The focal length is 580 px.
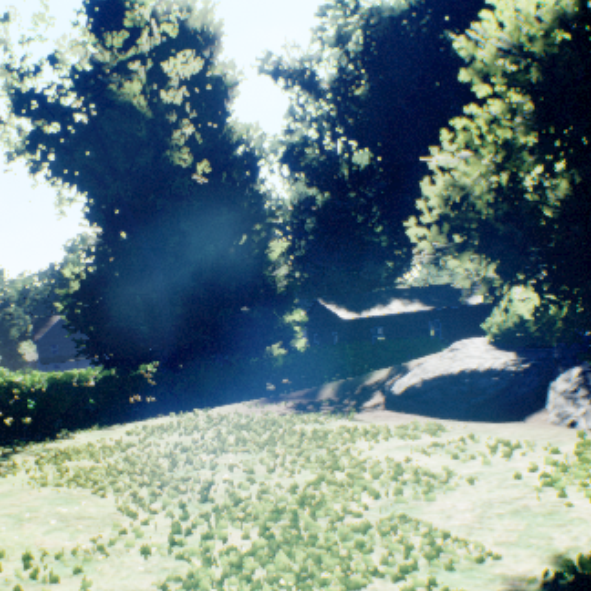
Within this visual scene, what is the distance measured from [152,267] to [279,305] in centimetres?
944

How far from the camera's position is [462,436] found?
9421 mm

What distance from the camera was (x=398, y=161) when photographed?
42442mm

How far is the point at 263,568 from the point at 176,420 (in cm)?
1106

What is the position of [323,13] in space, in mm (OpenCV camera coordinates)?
(1569, -19529, 42872)

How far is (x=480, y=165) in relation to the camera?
5966mm

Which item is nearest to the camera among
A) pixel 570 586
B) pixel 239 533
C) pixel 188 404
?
pixel 570 586

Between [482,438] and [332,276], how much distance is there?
2416 inches

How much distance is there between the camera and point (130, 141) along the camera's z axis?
27.8 metres

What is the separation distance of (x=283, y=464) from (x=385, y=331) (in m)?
40.9

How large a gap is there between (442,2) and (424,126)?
699 cm

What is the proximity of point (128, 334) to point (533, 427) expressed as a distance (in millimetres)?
24738

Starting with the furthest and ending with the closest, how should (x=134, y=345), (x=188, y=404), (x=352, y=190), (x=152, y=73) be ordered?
(x=352, y=190)
(x=152, y=73)
(x=134, y=345)
(x=188, y=404)

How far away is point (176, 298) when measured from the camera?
28.3 m

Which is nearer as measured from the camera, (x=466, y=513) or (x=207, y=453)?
(x=466, y=513)

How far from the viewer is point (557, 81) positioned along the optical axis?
220 inches

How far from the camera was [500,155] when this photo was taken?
19.7 feet

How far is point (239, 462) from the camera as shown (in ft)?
30.0

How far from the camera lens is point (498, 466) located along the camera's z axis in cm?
768

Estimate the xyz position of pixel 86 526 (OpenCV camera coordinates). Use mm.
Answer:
(-2398, 2645, 6239)

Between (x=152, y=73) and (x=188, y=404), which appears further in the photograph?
(x=152, y=73)

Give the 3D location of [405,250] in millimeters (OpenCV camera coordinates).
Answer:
(7990, -3255, 46681)

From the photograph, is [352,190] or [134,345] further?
[352,190]
